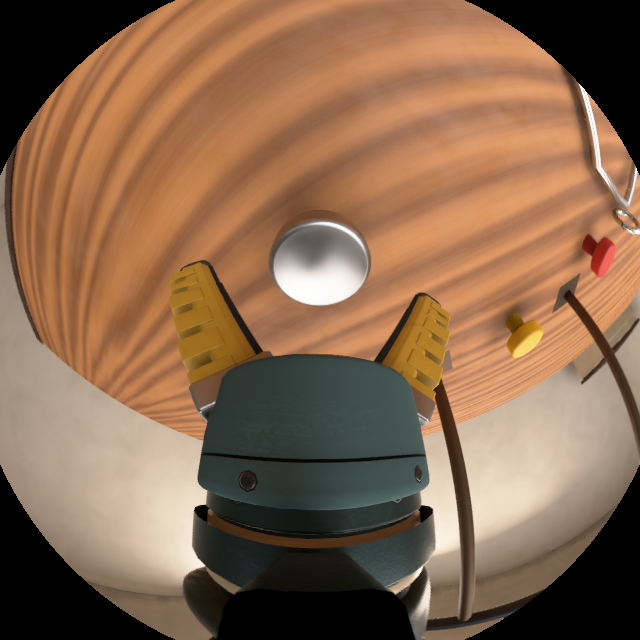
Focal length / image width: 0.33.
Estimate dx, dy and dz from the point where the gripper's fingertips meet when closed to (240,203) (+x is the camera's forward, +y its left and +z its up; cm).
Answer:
(1.2, 5.5, 7.1)

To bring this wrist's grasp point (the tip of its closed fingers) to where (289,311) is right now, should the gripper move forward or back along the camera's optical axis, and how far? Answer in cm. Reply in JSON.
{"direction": "forward", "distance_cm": 9.0}

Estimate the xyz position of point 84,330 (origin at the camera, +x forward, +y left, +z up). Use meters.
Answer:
(0.229, 0.465, -0.021)

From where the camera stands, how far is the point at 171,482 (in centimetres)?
126.8

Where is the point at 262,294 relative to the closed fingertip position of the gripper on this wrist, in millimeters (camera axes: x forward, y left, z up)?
(74, 51, 10)

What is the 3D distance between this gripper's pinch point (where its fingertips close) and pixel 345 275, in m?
0.022

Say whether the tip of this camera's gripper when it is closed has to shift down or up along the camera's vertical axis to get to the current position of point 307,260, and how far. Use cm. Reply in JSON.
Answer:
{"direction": "up", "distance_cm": 1.9}

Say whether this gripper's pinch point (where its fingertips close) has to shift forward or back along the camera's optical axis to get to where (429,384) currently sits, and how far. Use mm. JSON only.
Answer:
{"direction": "back", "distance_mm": 47}

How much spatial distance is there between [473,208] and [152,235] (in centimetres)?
27.8

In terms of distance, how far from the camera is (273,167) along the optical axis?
4.45 inches

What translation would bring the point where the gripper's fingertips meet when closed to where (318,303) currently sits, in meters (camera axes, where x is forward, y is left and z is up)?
(0.017, -0.002, -0.003)

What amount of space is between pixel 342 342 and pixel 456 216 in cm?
17.8

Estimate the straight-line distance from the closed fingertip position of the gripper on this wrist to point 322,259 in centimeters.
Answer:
2.0

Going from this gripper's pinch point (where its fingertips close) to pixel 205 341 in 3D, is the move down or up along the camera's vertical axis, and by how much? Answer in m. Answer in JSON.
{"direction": "down", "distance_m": 0.021}

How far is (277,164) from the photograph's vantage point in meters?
0.112

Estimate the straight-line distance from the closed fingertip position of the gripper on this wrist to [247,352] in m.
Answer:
0.062

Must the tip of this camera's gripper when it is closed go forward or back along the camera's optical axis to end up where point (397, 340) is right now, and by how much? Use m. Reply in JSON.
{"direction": "back", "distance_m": 0.034}

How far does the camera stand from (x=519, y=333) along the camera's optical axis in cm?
18.7

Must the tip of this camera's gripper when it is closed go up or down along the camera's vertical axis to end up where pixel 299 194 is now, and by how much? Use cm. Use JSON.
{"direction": "up", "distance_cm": 7.3}

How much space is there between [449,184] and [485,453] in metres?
2.723
